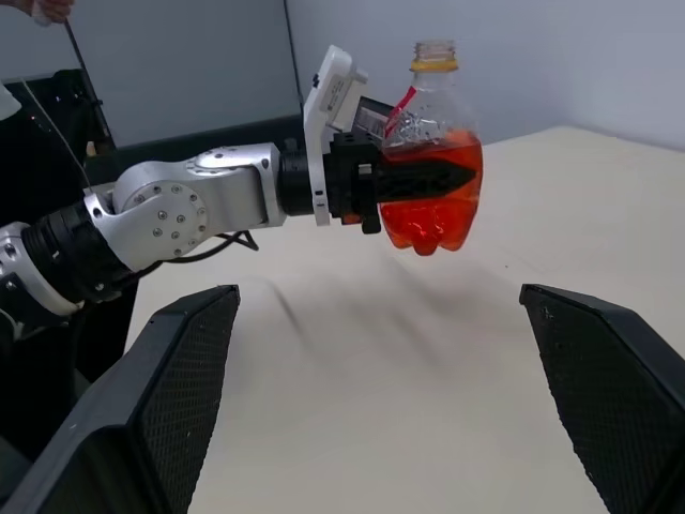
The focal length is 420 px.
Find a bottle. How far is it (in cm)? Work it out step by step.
Position in the image: (431, 125)
Opposite edges: (429, 254), (436, 41)
Size in pixels = sqrt((436 - 429)^2 + (254 - 41)^2) = 213 px
True size ≈ 14.2 cm
Distance = focal length * true size / size in pixels = 420 * 14.2 / 213 = 28.0 cm
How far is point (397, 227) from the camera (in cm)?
29.7
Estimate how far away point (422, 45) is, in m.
0.264
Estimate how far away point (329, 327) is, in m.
0.347
